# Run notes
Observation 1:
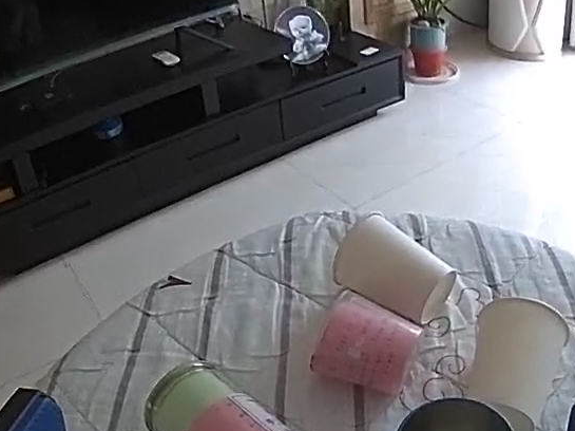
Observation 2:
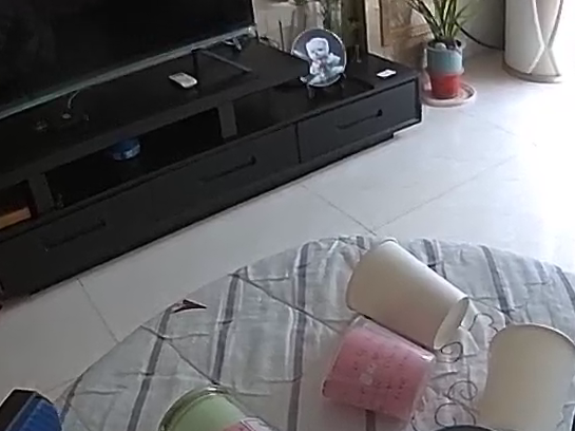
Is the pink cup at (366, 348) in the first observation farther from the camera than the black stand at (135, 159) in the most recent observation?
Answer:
no
